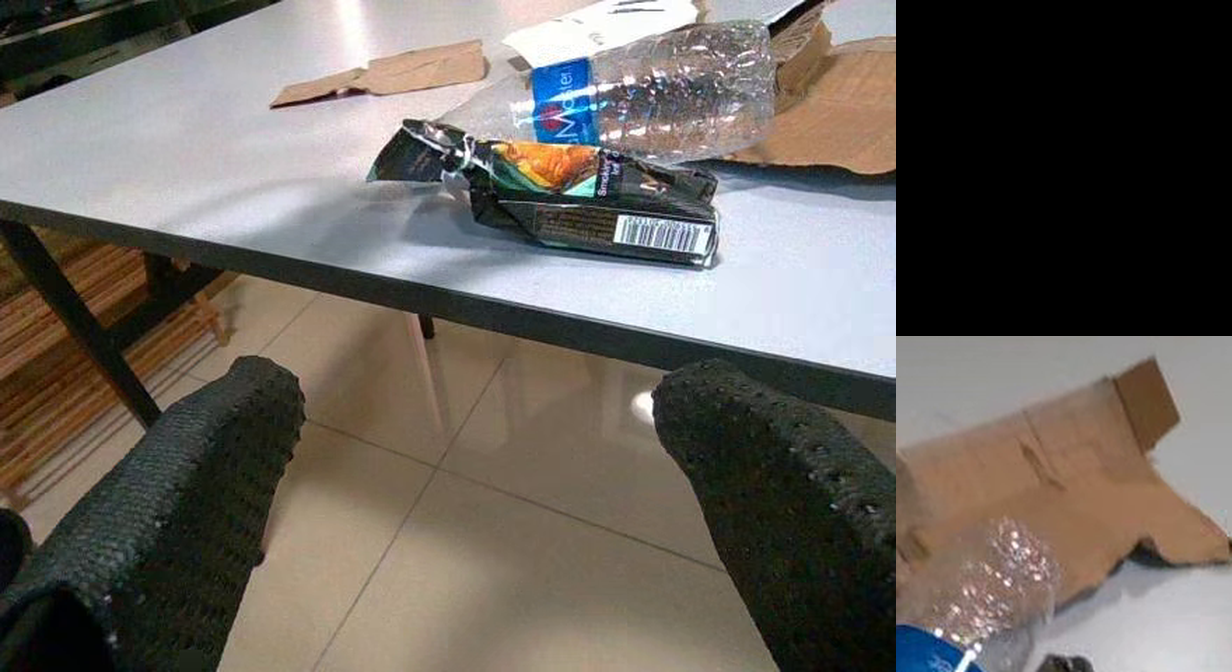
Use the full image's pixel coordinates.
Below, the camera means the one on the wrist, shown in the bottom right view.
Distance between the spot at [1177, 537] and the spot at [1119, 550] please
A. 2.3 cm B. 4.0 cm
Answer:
B. 4.0 cm
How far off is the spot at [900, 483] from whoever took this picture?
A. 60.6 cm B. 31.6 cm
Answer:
B. 31.6 cm
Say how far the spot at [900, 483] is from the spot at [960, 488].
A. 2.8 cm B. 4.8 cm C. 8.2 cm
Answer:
B. 4.8 cm
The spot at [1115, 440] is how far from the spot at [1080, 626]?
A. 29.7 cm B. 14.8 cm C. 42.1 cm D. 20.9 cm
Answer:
B. 14.8 cm
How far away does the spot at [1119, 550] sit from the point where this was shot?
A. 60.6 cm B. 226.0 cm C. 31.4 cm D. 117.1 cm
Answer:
C. 31.4 cm
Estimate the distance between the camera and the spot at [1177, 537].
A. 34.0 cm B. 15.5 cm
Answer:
A. 34.0 cm
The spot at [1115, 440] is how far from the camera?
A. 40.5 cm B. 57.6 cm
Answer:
A. 40.5 cm
